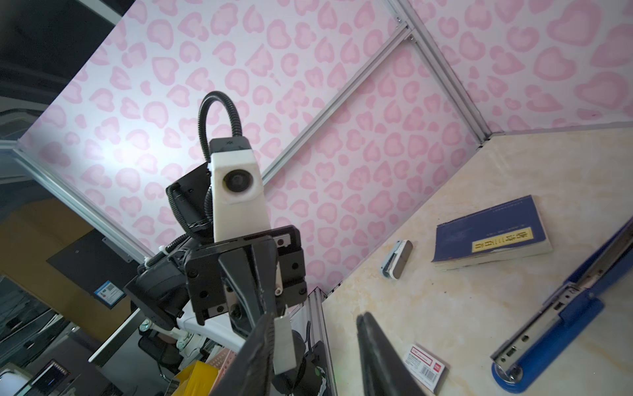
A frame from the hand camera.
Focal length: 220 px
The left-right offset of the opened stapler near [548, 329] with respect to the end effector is 28.7 centimetres to the right.
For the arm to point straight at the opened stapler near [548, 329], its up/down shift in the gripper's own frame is 16.8 centimetres down.
